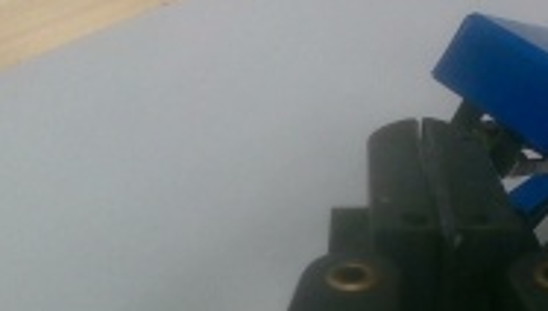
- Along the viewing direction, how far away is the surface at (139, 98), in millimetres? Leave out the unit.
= 242
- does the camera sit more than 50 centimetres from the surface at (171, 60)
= no
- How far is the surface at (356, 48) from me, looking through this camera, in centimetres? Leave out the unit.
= 25.5
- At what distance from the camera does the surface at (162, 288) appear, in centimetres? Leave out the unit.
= 18.4
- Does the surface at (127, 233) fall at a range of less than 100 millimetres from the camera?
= no
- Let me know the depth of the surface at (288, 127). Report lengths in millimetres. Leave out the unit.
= 225
